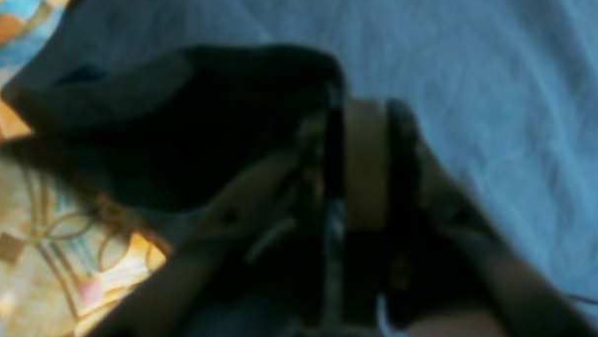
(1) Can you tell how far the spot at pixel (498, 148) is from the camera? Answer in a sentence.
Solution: In this image, the depth of the spot at pixel (498, 148) is roughly 27.6 centimetres.
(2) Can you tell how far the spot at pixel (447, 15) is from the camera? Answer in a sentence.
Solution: In this image, the depth of the spot at pixel (447, 15) is roughly 24.7 centimetres.
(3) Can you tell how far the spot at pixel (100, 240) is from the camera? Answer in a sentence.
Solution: In this image, the depth of the spot at pixel (100, 240) is roughly 16.8 centimetres.
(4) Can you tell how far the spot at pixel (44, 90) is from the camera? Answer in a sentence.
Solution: In this image, the depth of the spot at pixel (44, 90) is roughly 15.7 centimetres.
